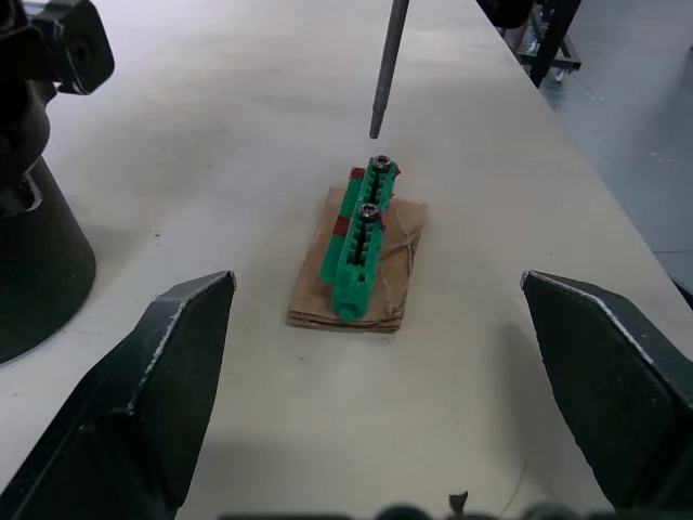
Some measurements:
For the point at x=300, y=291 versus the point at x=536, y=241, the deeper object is the point at x=536, y=241.
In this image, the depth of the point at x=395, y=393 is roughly 9.0 centimeters.
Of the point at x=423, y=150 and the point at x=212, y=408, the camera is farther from the point at x=423, y=150.
